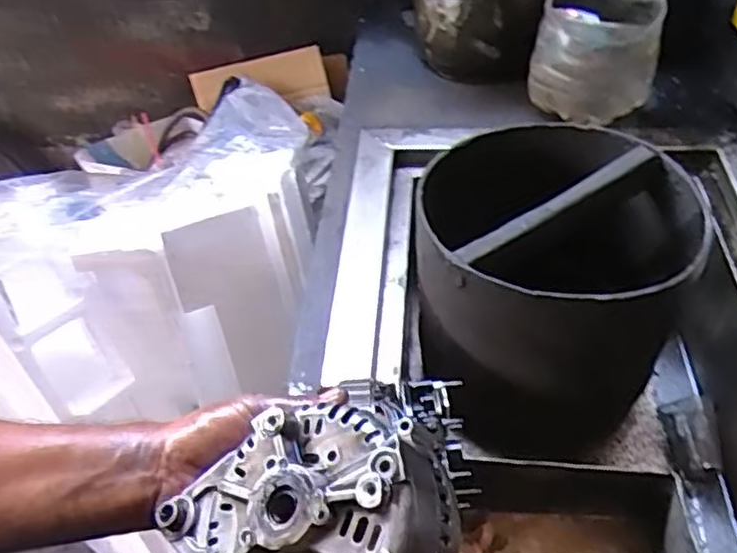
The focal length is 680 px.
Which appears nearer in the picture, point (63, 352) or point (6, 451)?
point (6, 451)

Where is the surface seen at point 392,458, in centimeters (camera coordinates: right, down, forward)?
(1.3, 9.7, 36.3)

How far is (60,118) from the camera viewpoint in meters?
1.735

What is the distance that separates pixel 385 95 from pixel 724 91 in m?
0.486

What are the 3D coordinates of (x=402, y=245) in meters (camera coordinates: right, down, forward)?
(0.043, -0.040, 0.864)

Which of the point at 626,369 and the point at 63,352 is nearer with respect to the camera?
the point at 626,369

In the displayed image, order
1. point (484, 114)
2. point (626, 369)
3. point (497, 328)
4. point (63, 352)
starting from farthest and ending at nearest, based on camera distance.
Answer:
point (63, 352) → point (484, 114) → point (626, 369) → point (497, 328)

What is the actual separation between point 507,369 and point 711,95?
22.31 inches

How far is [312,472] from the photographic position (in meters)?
0.374

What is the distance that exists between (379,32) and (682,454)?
31.95 inches

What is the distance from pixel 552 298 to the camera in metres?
0.631

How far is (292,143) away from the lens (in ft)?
3.748

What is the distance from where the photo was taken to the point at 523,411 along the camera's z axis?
0.804 meters

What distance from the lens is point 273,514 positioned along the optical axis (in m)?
0.366

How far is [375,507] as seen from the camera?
34.5cm

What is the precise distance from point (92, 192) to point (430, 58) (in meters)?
0.640

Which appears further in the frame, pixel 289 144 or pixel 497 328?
pixel 289 144

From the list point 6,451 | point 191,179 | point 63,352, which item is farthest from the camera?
point 63,352

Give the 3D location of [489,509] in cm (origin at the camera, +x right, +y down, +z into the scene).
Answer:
(13.8, 26.5, 77.9)

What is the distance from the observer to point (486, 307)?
66.6 centimetres

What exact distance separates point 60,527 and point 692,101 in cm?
97.8

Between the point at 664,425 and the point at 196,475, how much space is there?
65.0cm

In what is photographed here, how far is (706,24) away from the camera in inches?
43.00
